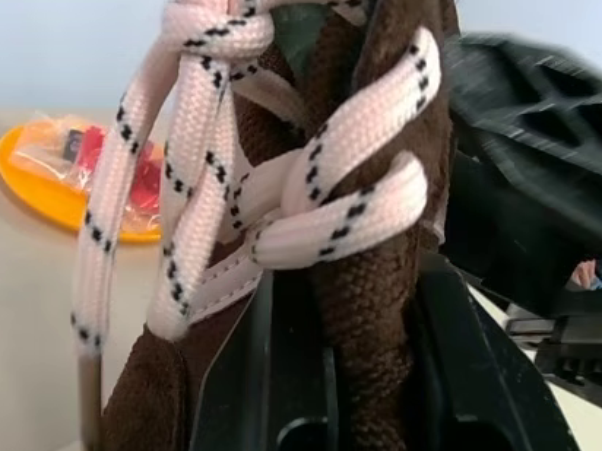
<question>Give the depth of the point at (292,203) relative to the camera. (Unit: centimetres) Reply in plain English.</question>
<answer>From the lens, the point at (292,203) is about 6.6 cm away.</answer>
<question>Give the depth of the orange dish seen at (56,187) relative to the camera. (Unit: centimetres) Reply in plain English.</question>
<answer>From the lens, the orange dish seen at (56,187) is about 46.4 cm away.</answer>
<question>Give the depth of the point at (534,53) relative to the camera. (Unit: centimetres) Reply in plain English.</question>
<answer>From the lens, the point at (534,53) is about 8.0 cm away.</answer>
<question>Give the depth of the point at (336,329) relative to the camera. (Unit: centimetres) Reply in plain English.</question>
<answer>From the lens, the point at (336,329) is about 6.3 cm away.</answer>
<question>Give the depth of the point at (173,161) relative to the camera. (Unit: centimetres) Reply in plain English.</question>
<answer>From the lens, the point at (173,161) is about 7.0 cm away.</answer>
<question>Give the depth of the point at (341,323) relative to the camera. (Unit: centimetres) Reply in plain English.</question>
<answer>From the lens, the point at (341,323) is about 6.3 cm away.</answer>
